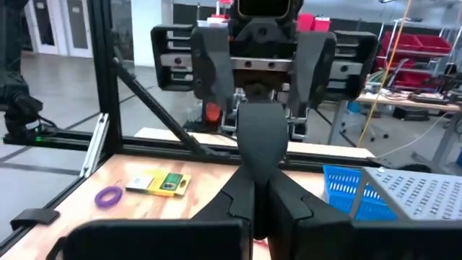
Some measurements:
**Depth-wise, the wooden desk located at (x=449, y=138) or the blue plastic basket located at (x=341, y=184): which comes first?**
blue plastic basket

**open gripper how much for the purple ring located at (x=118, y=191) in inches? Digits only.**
2.0

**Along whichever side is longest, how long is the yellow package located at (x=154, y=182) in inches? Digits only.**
4.6

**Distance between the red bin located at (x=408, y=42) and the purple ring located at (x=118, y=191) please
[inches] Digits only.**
181.7

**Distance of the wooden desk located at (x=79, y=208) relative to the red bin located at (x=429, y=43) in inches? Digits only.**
189.2

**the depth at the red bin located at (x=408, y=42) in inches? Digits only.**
142.6

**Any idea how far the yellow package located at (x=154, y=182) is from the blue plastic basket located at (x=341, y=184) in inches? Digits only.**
15.9

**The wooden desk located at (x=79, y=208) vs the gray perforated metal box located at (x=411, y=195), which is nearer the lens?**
gray perforated metal box

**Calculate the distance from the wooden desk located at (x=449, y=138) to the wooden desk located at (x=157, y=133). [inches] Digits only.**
115.3

